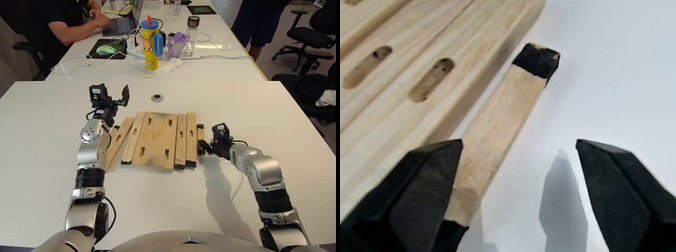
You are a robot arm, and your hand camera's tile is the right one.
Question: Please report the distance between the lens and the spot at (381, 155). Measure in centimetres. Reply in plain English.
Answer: The depth of the spot at (381, 155) is 9.4 centimetres.

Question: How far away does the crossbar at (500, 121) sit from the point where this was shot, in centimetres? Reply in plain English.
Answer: The crossbar at (500, 121) has a depth from the camera of 10.8 centimetres.

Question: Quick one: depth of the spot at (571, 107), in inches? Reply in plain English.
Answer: Measured from the camera, the spot at (571, 107) is 4.9 inches away.

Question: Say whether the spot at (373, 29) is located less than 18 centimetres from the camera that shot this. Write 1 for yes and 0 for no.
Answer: 1

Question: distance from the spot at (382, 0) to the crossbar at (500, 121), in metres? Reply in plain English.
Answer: The distance from the spot at (382, 0) to the crossbar at (500, 121) is 0.118 metres.

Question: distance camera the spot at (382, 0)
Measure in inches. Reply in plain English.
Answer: The spot at (382, 0) has a depth from the camera of 5.2 inches.

